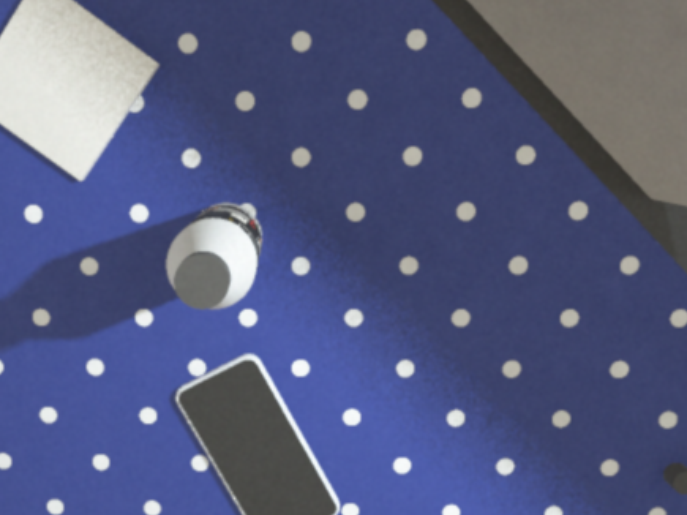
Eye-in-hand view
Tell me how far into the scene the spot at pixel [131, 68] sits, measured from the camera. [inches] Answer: 20.1 inches.
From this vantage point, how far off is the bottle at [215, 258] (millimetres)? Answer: 389 millimetres.
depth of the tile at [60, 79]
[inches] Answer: 20.0 inches.
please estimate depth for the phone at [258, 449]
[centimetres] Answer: 56.6 centimetres.
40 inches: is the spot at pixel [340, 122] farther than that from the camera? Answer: No.
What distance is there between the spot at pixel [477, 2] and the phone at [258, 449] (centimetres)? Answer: 80.2 centimetres.
